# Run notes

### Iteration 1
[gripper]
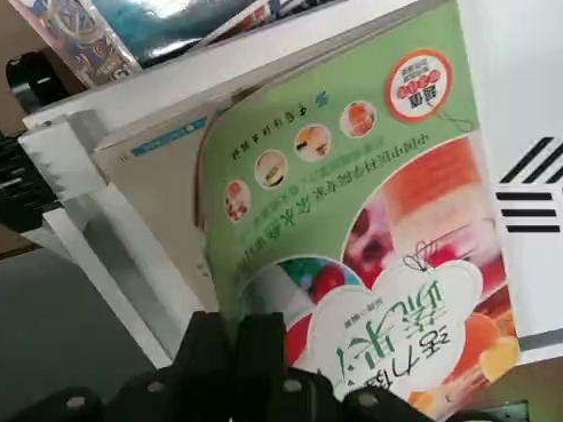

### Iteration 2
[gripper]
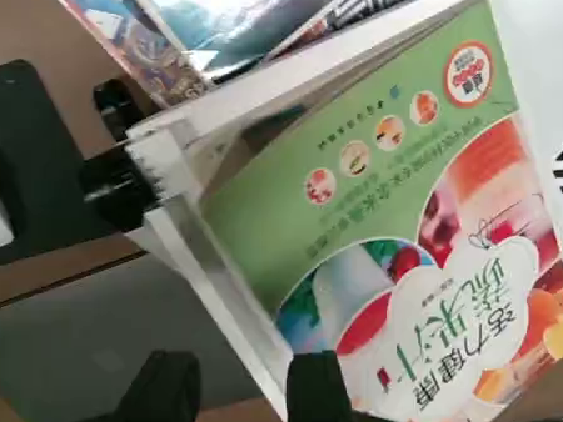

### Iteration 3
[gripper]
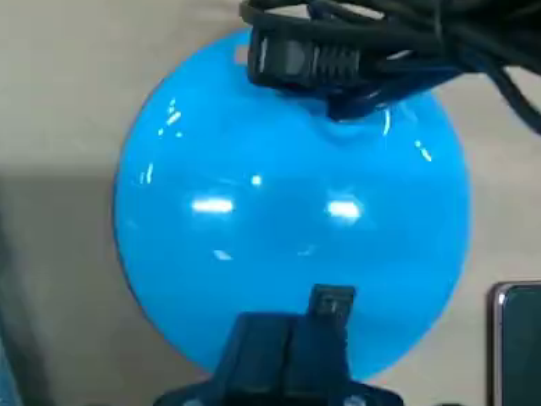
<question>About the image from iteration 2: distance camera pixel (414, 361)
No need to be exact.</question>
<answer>266 millimeters</answer>
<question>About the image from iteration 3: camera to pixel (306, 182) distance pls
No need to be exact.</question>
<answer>198 millimeters</answer>
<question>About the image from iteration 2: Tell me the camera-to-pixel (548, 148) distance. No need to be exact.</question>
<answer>280 millimeters</answer>
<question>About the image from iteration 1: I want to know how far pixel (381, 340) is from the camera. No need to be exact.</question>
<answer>232 millimeters</answer>
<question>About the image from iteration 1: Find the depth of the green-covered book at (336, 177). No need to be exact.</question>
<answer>188 millimeters</answer>
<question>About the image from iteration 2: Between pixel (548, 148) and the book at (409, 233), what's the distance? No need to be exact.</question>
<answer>107 millimeters</answer>
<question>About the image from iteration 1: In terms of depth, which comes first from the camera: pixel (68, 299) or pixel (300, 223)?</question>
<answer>pixel (300, 223)</answer>
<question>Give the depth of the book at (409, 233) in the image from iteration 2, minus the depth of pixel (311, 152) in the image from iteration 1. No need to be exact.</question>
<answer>64 millimeters</answer>
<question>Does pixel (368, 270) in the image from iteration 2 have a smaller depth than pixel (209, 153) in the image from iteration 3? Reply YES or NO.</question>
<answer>NO</answer>
